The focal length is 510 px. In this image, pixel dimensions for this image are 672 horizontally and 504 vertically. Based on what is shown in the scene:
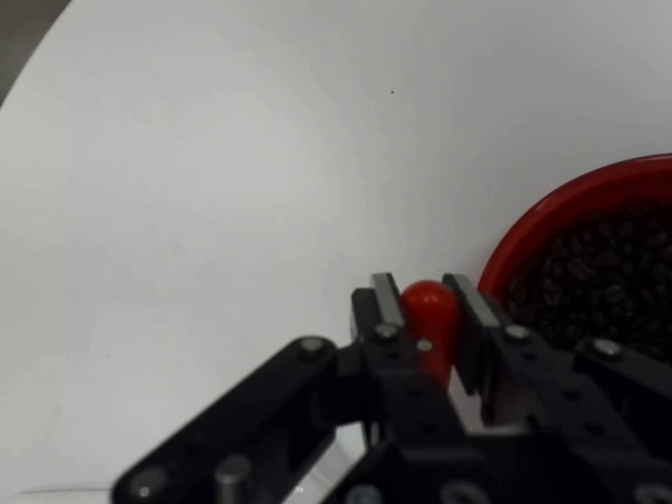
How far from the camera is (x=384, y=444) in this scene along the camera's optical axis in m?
0.096

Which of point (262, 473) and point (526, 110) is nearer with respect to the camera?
point (262, 473)

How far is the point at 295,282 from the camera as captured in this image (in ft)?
1.053

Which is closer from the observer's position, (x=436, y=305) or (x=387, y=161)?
(x=436, y=305)

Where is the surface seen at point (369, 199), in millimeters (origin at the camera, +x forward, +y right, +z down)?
(305, 20, -31)

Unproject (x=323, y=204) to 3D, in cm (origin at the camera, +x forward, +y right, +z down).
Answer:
(31.3, -0.8, -2.9)

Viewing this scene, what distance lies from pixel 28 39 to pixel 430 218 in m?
1.359

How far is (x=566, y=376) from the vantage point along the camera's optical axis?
0.106 meters

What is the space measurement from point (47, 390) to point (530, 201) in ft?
1.184

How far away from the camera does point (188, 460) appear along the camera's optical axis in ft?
0.282

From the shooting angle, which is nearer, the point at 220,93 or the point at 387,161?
the point at 387,161

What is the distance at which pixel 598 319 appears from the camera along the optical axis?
25.3 centimetres

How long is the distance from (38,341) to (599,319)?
0.375 metres

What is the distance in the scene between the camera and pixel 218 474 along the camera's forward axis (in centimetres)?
8.4

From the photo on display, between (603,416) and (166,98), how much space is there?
0.318 m

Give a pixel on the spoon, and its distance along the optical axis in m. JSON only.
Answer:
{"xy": [430, 308], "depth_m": 0.151}

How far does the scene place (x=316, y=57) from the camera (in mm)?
307

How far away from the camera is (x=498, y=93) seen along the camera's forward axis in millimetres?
282
